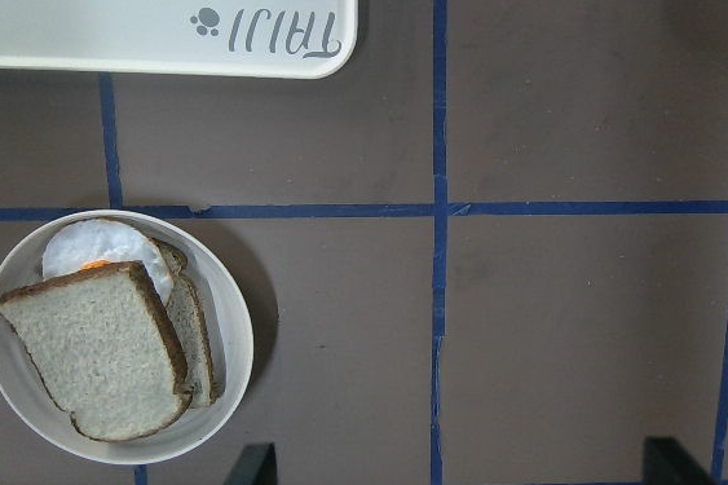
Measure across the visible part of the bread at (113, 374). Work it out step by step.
Real size ≈ 13.4 cm
Endpoints: (65, 276), (144, 435)
Apparent size = √((144 − 65)² + (435 − 276)²) = 178 px
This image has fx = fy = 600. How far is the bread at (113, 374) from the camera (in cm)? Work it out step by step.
Distance = focal length × real size / apparent size = 600 × 13.4 / 178 = 45.2 cm
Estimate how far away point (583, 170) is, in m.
0.46
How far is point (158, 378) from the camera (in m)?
0.44
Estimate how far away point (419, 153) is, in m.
0.45
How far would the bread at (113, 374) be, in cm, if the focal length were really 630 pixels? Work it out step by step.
Distance = focal length × real size / apparent size = 630 × 13.4 / 178 = 47.4 cm
